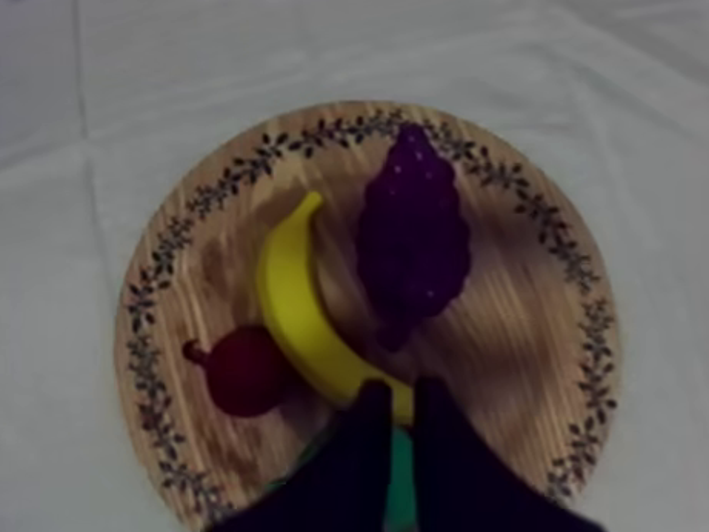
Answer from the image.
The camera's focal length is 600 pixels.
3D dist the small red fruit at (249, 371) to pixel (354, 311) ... 7 cm
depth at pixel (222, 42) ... 39 cm
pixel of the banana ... (296, 312)
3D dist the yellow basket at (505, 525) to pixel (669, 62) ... can't see any yellow basket
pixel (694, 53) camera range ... 39 cm
